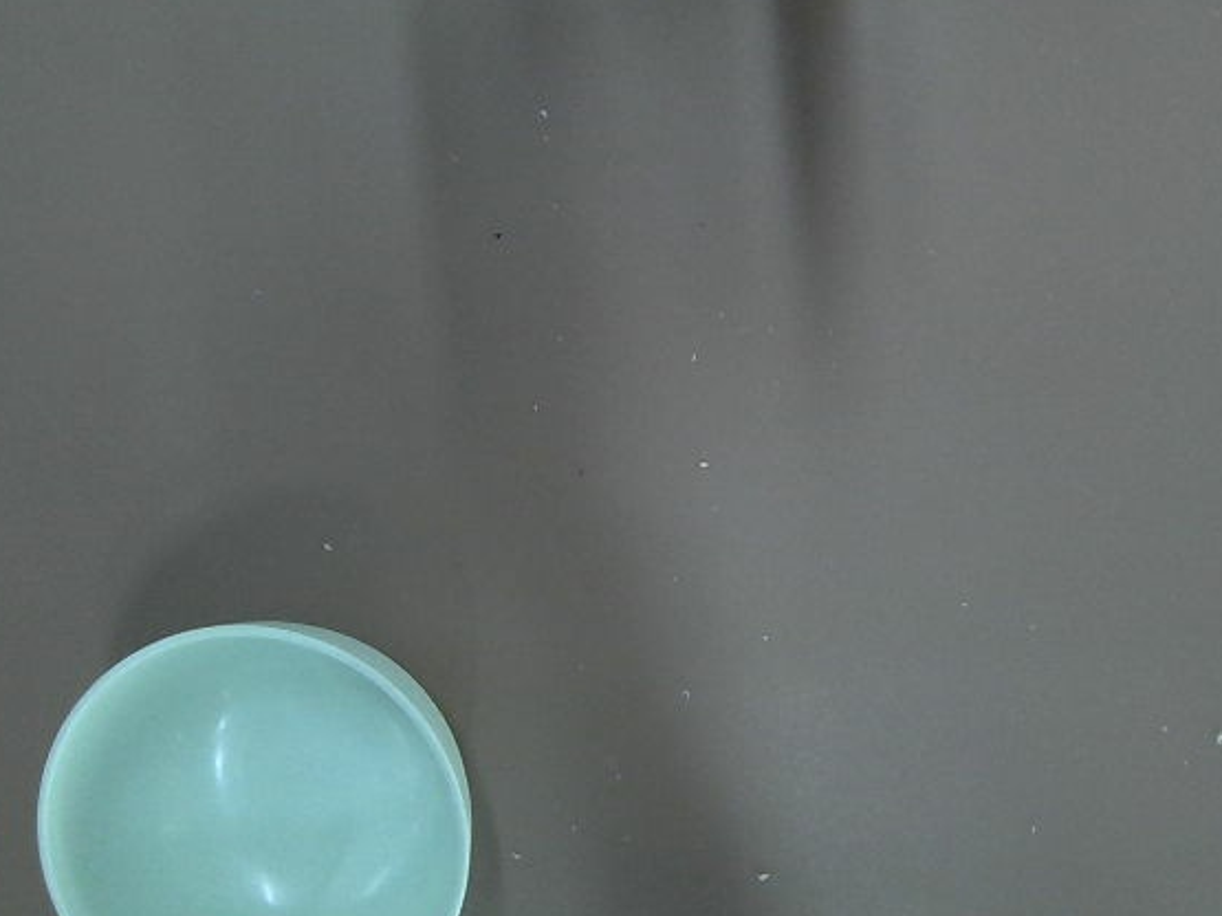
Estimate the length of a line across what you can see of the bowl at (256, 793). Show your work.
Real span ≈ 13.1 cm
Edge pixels: (40, 799), (467, 799)
Span in pixels = 467 - 40 = 427 px
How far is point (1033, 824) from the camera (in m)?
0.356
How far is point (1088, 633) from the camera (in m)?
0.350
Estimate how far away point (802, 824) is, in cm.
36.0
